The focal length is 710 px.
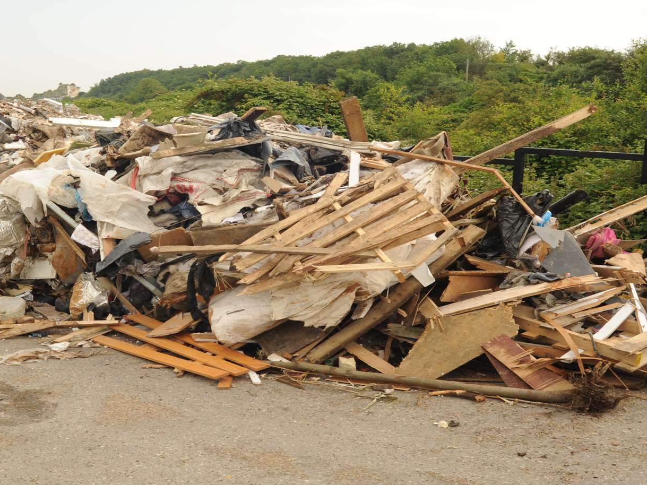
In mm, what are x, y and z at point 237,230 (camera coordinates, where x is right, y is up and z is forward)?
(-722, 101, 5921)

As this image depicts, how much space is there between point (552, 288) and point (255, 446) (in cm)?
263

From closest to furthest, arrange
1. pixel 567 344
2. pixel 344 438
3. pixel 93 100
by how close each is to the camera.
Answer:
1. pixel 344 438
2. pixel 567 344
3. pixel 93 100

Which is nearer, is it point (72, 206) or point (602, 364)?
point (602, 364)

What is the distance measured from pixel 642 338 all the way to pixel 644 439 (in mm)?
1002

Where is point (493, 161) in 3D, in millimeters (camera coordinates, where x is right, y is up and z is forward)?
(2188, 1050, 9351)

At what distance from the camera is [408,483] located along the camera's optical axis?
3753 mm

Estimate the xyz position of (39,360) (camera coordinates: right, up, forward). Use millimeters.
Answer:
(-2283, -949, 5581)

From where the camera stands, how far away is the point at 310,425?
4.47 metres

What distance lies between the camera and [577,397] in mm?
4699

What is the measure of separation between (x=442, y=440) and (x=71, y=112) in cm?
1274

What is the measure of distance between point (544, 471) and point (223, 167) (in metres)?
4.35

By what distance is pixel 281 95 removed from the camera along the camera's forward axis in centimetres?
2179

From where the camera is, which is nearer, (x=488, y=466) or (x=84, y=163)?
(x=488, y=466)

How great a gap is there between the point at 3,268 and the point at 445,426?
15.9ft

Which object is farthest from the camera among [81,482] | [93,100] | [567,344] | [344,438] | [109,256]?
[93,100]

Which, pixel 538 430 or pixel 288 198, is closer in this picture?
pixel 538 430

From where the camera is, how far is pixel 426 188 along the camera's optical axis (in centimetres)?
631

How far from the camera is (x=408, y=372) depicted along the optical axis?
16.9 feet

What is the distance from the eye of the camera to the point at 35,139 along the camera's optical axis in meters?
10.0

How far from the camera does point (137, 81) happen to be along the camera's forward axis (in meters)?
45.9

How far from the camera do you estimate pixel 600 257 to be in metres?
6.67

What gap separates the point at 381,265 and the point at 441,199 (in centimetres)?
165
